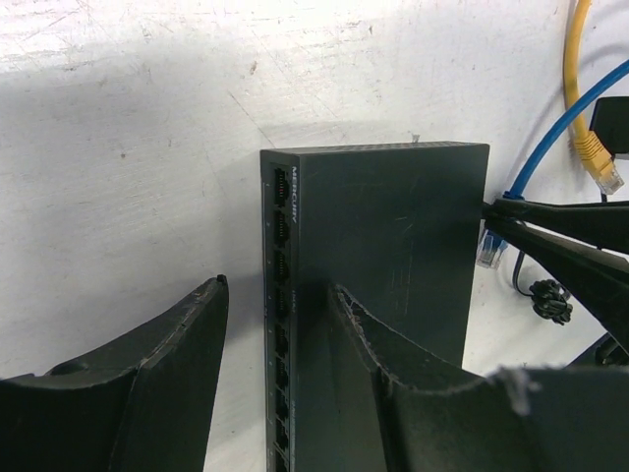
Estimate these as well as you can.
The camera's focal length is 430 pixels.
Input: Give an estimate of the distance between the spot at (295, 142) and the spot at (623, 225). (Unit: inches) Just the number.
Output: 4.8
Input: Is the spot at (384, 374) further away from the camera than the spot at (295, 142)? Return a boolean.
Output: false
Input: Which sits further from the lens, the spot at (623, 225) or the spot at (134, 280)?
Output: spot at (623, 225)
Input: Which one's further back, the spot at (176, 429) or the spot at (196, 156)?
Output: spot at (196, 156)
